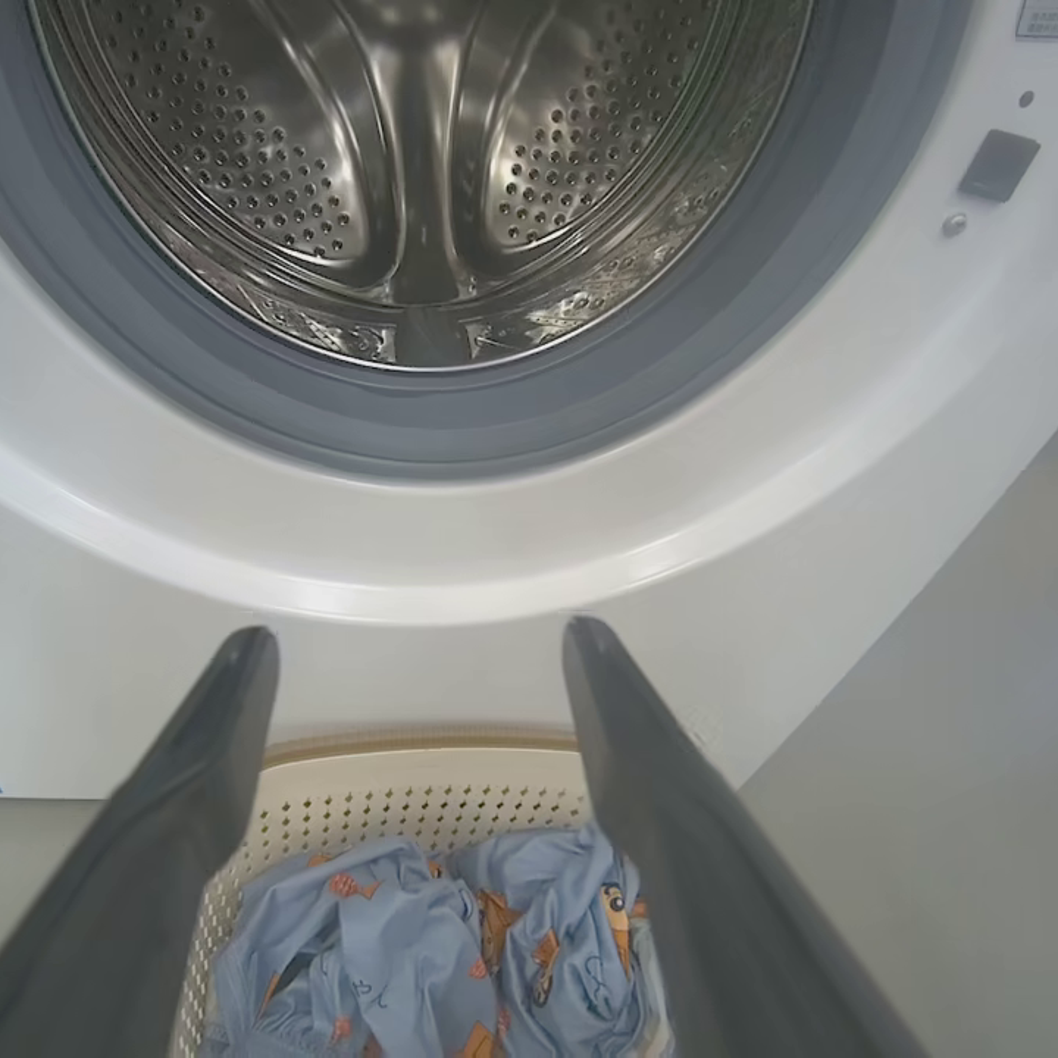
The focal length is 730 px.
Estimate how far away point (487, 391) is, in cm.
31.4
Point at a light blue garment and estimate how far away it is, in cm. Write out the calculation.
Pixel: (359, 927)
Edge pixels: (227, 945), (479, 949)
Size in pixels = √((479 − 227)² + (949 − 945)²) = 252 px
Physical size ≈ 12.5 cm
Distance = focal length × physical size / size in pixels = 730 × 12.5 / 252 = 36.2 cm
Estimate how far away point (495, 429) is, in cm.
30.5
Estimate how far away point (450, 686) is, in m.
0.39
